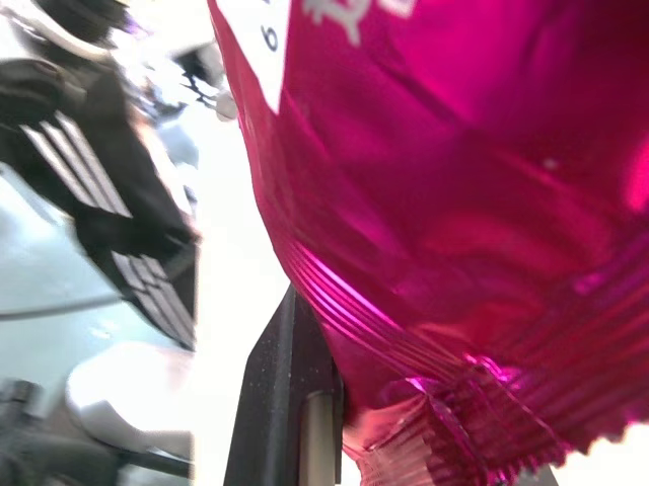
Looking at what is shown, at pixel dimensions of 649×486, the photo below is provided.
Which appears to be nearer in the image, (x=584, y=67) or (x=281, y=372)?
(x=584, y=67)

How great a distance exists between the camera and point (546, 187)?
0.156 ft

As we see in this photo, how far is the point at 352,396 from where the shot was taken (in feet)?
0.22

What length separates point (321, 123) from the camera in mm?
55

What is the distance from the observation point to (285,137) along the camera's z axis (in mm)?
60

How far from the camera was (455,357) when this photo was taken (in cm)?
6.3

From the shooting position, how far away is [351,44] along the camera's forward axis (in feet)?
0.16

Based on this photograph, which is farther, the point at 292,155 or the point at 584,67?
the point at 292,155

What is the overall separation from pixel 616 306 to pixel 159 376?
0.41 m

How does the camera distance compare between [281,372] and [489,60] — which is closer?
[489,60]

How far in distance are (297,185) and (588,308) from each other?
1.73 inches

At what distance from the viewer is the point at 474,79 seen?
0.04 metres

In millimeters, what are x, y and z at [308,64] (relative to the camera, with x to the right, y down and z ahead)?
(-2, -23, 52)

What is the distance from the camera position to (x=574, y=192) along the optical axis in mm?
47

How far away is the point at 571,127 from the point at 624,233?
14 millimetres

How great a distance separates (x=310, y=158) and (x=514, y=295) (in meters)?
0.04

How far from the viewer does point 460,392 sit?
0.06 meters

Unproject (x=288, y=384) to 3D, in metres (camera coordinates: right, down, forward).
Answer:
(-0.005, 0.022, 0.062)

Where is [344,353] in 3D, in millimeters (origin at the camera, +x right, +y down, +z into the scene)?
(3, 18, 66)
